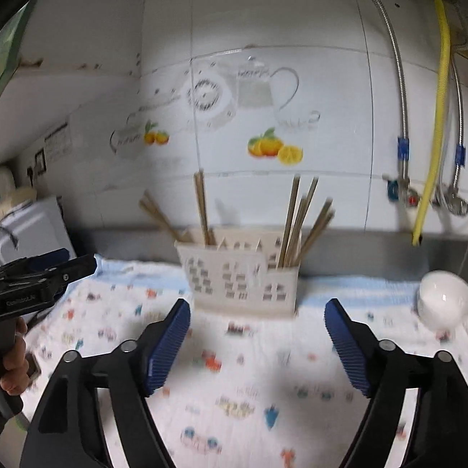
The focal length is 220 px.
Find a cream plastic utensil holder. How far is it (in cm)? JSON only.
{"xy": [235, 278], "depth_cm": 34.2}
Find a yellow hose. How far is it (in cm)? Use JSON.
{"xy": [417, 226], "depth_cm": 37.5}
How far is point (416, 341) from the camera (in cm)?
28.0
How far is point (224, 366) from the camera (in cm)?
29.2
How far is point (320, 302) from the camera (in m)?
0.404
